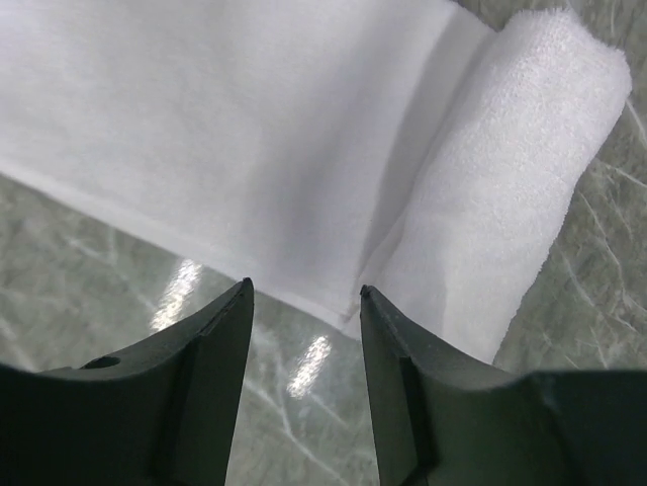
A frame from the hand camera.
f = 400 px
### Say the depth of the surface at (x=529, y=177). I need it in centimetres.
17.9

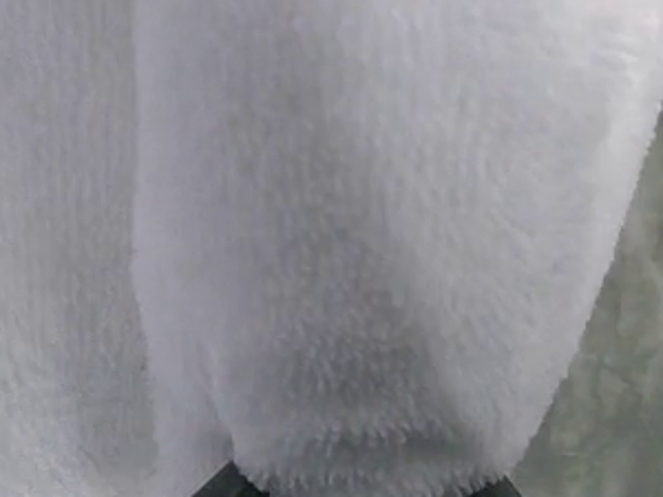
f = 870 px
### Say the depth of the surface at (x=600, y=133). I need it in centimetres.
11.3

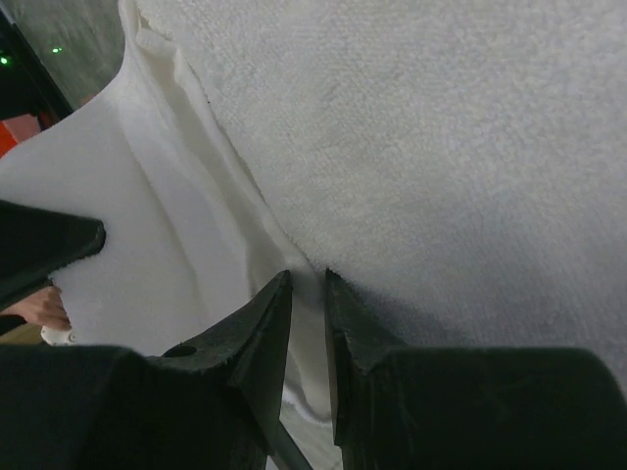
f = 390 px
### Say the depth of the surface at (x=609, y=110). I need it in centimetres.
6.3

